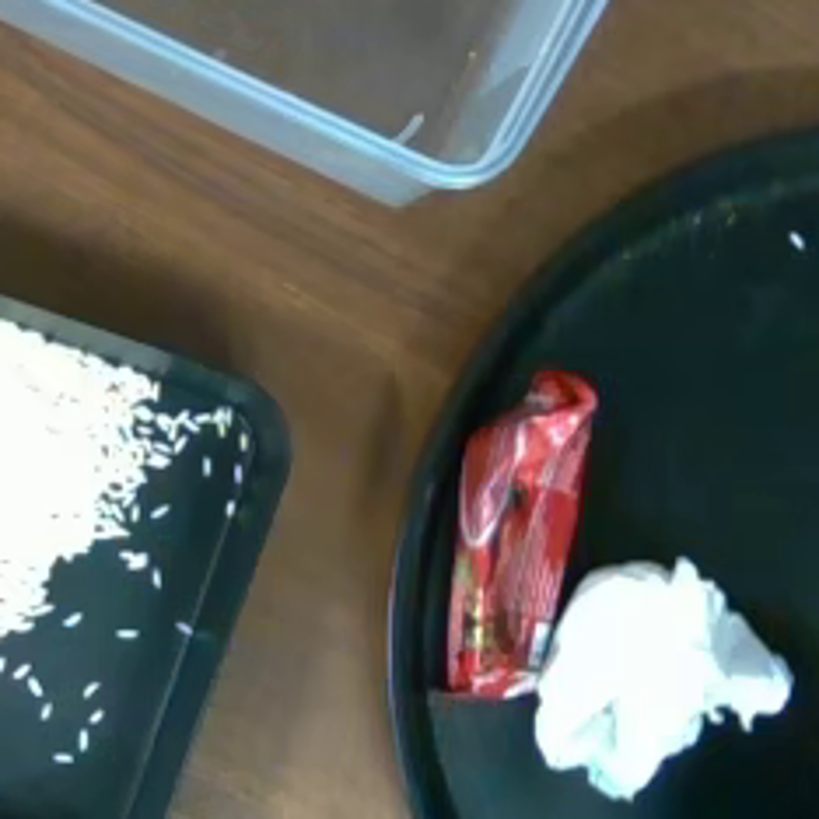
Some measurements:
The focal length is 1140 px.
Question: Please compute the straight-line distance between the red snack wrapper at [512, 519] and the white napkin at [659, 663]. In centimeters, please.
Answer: 6.6cm.

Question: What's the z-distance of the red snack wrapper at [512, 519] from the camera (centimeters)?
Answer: 38.3cm.

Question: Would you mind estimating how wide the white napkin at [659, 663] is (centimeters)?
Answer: 7.7cm.

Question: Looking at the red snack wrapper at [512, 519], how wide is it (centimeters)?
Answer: 3.6cm.

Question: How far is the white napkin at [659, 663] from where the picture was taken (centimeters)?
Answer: 37.2cm.

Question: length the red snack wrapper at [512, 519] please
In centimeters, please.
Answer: 11.3cm.

